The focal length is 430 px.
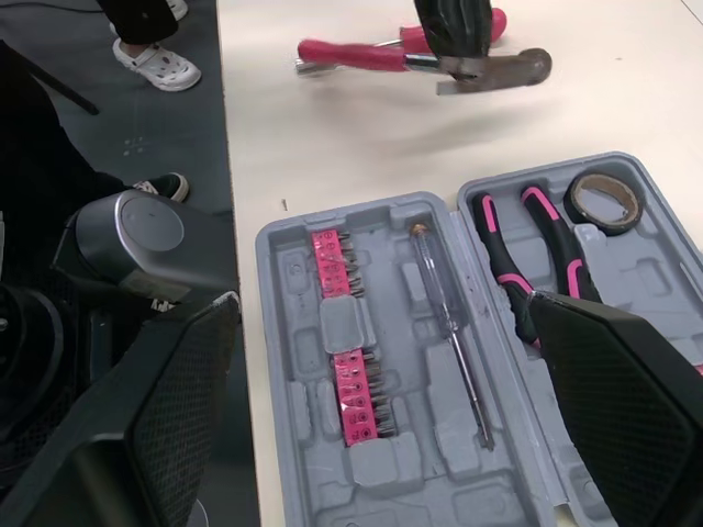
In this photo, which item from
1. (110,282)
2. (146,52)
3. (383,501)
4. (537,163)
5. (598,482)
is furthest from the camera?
(146,52)

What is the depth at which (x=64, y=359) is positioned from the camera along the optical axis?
0.26 metres

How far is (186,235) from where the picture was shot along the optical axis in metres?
0.39

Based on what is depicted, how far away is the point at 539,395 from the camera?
0.22 metres

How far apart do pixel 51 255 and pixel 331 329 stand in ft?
0.86

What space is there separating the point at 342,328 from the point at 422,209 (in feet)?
0.29

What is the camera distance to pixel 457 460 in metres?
0.21

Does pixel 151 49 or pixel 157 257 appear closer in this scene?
pixel 157 257

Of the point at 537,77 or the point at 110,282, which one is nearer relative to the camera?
the point at 537,77

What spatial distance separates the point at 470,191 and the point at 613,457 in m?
0.22

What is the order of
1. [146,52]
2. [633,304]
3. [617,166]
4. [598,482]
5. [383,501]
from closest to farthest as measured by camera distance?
1. [598,482]
2. [383,501]
3. [633,304]
4. [617,166]
5. [146,52]

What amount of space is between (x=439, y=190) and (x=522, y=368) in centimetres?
13.0

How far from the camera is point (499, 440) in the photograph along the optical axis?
0.691ft

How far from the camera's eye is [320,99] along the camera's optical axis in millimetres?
343

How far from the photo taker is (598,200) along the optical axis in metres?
0.27

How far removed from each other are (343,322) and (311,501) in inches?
3.58

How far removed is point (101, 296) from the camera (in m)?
0.30

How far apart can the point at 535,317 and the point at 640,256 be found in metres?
0.20

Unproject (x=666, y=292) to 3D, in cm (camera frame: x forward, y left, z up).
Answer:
(24.0, -17.8, -1.6)

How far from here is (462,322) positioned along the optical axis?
0.774 feet

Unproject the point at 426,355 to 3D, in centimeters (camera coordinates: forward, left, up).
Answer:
(23.1, -4.0, -4.9)

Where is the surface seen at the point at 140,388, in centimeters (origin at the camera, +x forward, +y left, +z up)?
(6.0, 3.0, -1.8)

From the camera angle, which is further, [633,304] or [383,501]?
[633,304]
